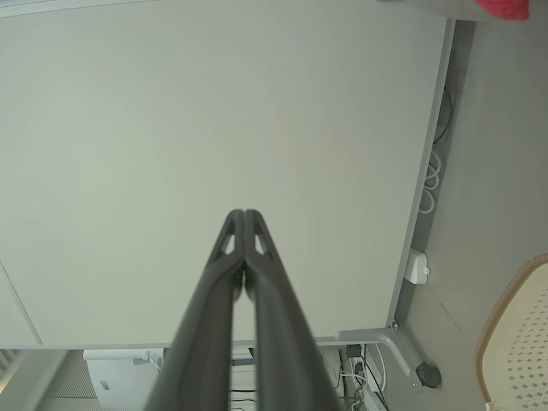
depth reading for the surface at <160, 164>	640 mm
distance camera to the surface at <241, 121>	621 mm
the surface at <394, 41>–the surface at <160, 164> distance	573 mm
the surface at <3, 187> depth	617 mm
